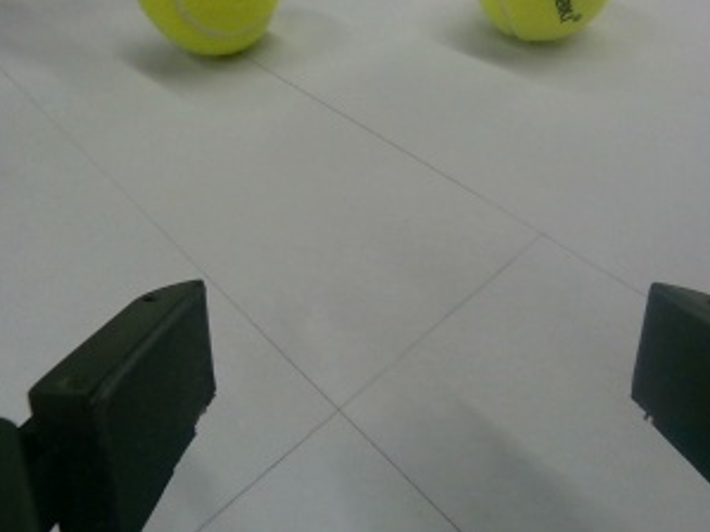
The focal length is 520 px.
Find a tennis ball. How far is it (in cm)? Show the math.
Pixel: (212, 27)
Edges: (157, 26), (267, 26)
Size in pixels = 267 - 157 = 110 px
Real size ≈ 4.9 cm
Distance = focal length * real size / size in pixels = 520 * 4.9 / 110 = 23.2 cm
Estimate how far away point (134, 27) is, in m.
0.282
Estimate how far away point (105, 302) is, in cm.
16.4
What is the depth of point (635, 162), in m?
0.201
